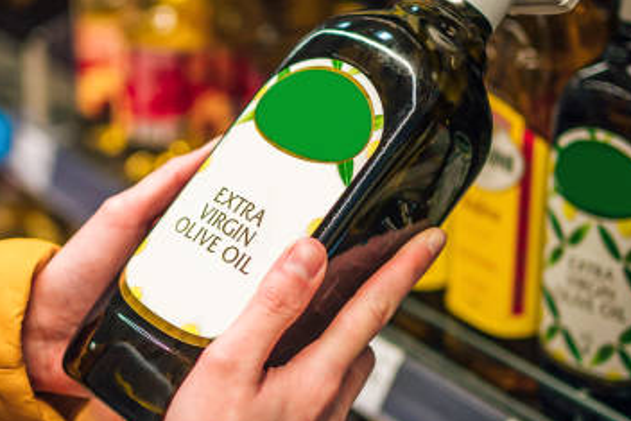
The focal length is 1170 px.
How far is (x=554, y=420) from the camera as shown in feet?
3.31

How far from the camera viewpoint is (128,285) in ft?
2.55

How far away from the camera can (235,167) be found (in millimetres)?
743

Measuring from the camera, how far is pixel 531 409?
102cm

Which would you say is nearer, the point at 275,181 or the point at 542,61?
the point at 275,181

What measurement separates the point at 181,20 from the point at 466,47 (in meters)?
0.96

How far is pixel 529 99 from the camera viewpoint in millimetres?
1074

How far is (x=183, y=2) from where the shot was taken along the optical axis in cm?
169

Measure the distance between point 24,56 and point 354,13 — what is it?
61.3 inches

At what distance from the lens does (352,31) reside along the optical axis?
0.77 meters

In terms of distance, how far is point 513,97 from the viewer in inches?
42.3

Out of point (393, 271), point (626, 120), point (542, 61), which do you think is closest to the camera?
point (393, 271)

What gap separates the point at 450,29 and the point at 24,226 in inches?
68.7

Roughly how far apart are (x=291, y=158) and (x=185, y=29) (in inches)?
37.8

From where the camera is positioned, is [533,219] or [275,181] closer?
[275,181]

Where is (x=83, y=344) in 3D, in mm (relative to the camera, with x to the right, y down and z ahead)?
(-168, 97, 838)

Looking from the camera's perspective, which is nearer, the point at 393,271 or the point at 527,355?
the point at 393,271

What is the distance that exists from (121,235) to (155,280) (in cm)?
17

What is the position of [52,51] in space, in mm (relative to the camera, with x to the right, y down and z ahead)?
(-440, -268, 1932)

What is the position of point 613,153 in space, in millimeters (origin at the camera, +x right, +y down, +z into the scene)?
(229, -44, 919)

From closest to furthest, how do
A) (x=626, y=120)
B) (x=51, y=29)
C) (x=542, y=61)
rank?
(x=626, y=120)
(x=542, y=61)
(x=51, y=29)

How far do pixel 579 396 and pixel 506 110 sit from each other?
262 millimetres

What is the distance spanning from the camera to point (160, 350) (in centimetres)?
76
